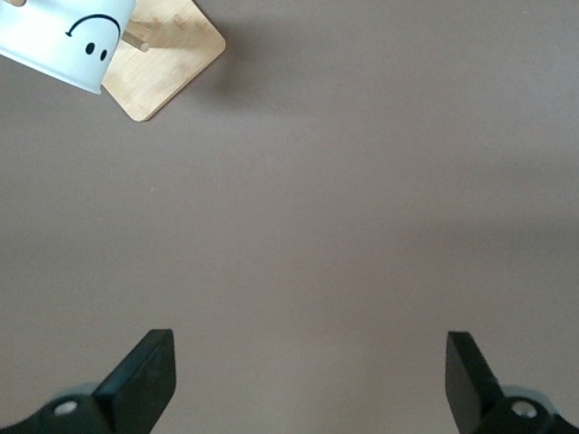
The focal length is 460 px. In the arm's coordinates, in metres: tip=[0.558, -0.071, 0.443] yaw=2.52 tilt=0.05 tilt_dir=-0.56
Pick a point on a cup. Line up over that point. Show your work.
Cup: pixel (50, 11)
Where the gripper would land: (349, 197)
Error right in the picture ≈ -0.193 m
Error up in the picture ≈ 0.169 m
Picture right, in the arm's axes = (cos(yaw), sin(yaw)) = (cos(2.52), sin(2.52)) = (-0.813, 0.582)
Picture up, in the arm's axes = (-sin(yaw), cos(yaw)) = (-0.582, -0.813)
Move = error right × picture right + error up × picture up = -0.193 × (-0.813, 0.582) + 0.169 × (-0.582, -0.813) = (0.059, -0.250) m
Target = tip + move = (0.558, -0.071) + (0.059, -0.250) = (0.617, -0.321) m
Length of the move = √(0.059² + (-0.250)²) = 0.257 m
Already lined up (within 0.02 m)? 0.257 ≥ 0.02, so no
